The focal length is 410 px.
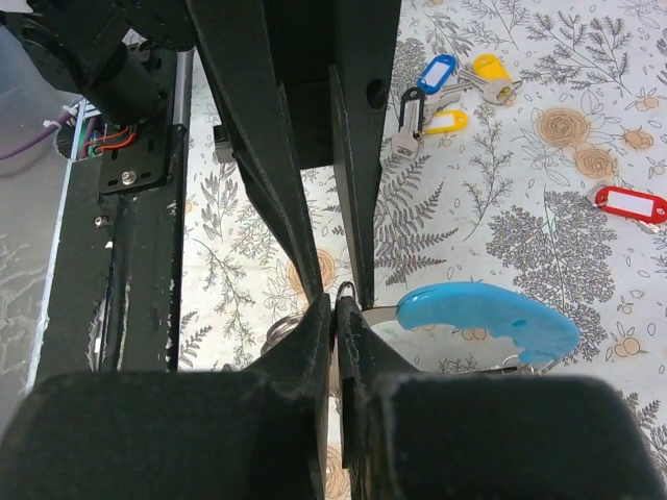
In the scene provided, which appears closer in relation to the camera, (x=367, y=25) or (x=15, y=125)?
(x=367, y=25)

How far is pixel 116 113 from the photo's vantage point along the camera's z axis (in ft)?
1.28

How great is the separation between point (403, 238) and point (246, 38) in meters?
0.23

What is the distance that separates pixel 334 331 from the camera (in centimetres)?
11.7

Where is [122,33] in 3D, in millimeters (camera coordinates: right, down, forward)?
(-183, -188, 343)

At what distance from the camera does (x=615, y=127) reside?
1.058 feet

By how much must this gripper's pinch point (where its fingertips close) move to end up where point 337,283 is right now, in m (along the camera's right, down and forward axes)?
(0.001, 0.004, 0.170)

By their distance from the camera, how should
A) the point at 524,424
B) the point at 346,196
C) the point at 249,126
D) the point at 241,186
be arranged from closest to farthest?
the point at 524,424, the point at 249,126, the point at 346,196, the point at 241,186

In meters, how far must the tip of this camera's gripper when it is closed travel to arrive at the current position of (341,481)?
0.18

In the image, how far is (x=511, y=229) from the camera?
1.011 ft

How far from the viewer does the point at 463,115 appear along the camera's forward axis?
1.158 feet

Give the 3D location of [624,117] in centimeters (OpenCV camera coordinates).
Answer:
(23.1, -11.1, 32.4)

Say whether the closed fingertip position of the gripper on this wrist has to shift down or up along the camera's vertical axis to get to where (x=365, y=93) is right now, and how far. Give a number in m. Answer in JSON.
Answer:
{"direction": "up", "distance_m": 0.072}

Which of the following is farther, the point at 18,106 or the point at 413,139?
the point at 18,106

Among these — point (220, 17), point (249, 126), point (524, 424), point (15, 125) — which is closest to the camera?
point (524, 424)

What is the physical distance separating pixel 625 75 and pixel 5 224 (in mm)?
594

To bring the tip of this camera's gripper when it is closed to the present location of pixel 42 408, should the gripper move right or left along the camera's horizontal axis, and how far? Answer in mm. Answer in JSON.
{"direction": "left", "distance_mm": 23}

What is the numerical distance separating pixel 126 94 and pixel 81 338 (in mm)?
225

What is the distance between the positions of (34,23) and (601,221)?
0.43 metres

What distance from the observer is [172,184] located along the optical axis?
0.39 meters

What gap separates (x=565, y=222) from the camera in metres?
0.30

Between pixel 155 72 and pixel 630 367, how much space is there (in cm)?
49.7

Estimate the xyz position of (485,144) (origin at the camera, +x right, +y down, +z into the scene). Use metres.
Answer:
(0.124, -0.092, 0.340)

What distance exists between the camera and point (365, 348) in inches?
3.72

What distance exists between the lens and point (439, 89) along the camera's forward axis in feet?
1.21

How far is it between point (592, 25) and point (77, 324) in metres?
0.53

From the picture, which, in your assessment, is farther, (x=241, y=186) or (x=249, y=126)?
(x=241, y=186)
